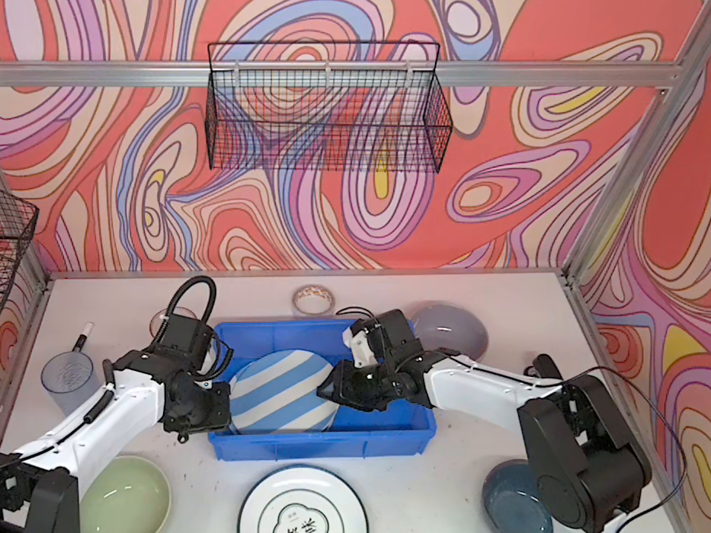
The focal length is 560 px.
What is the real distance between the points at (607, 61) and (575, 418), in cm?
69.8
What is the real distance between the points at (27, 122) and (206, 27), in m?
0.37
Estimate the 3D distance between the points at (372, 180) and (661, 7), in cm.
52.3
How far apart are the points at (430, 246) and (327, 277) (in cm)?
23.9
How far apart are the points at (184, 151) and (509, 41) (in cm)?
59.5
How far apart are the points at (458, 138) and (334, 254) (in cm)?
35.8
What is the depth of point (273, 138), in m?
1.05
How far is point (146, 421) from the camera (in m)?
0.62
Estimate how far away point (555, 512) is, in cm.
56.1
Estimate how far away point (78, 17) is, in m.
0.88
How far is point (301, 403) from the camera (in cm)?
98.3
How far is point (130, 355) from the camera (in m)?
0.66
